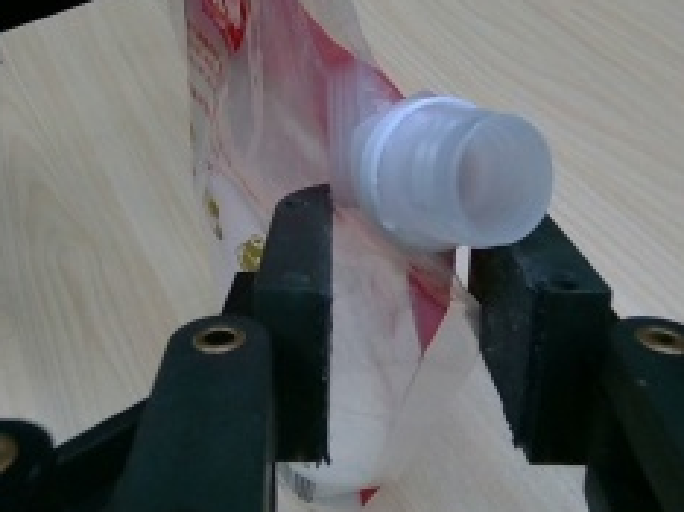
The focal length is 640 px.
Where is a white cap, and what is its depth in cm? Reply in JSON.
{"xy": [454, 165], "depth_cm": 7.7}
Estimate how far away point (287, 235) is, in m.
0.087
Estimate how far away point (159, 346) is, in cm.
28.4
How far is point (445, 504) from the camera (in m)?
0.238
